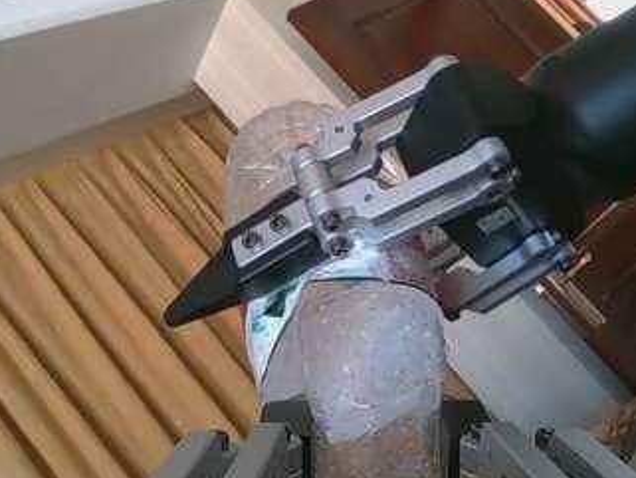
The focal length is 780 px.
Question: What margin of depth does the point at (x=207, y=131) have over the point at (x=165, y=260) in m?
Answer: 0.43 m.

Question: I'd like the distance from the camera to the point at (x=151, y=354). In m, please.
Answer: 2.56 m.

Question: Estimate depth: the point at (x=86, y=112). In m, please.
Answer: 2.52 m.

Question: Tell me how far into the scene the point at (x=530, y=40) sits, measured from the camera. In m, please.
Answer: 2.52 m.

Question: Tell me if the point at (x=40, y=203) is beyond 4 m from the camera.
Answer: No.

